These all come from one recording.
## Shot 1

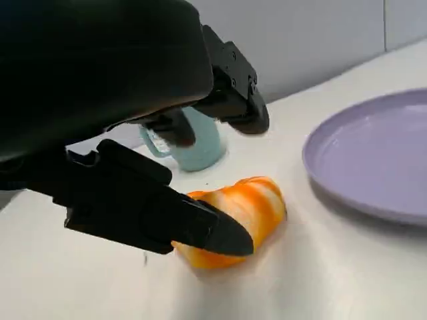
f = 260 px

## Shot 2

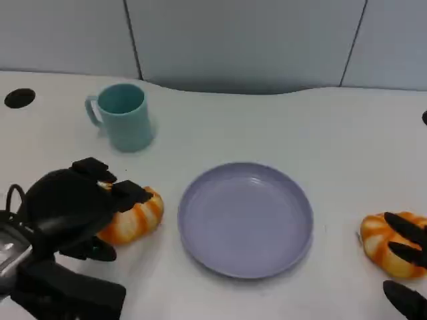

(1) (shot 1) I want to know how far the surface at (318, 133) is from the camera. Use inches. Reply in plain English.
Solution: The image puts the surface at (318, 133) at a depth of 10.8 inches.
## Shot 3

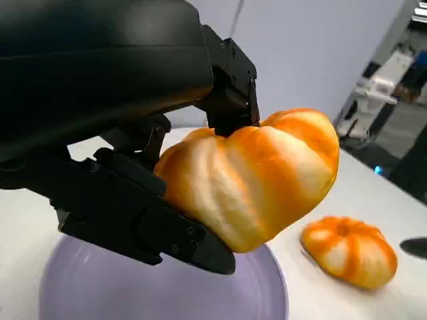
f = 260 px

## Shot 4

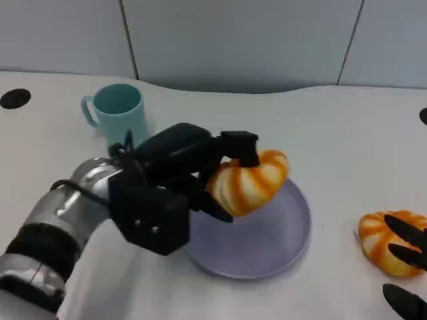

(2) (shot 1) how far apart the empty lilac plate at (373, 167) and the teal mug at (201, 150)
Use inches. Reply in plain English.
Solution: Measured in 3D, the distance from the empty lilac plate at (373, 167) to the teal mug at (201, 150) is 7.7 inches.
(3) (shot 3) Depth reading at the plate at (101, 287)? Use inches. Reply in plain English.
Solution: The plate at (101, 287) sits 8.2 inches from the camera.
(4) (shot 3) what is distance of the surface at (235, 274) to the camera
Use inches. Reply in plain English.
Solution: The z-distance from the camera to the surface at (235, 274) is 9.7 inches.
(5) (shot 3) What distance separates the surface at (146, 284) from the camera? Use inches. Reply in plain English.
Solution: The surface at (146, 284) has a depth from the camera of 8.7 inches.
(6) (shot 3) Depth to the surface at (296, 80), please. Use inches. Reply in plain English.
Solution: The image puts the surface at (296, 80) at a depth of 22.4 inches.
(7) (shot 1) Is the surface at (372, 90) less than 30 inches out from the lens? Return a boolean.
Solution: True
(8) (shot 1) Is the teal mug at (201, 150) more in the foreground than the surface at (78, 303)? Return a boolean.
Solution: False
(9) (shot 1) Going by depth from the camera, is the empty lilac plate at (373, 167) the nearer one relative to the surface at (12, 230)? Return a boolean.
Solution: True
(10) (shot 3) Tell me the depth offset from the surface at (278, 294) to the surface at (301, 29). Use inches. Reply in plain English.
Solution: The range offset of the surface at (301, 29) beyond the surface at (278, 294) is 10.9 inches.
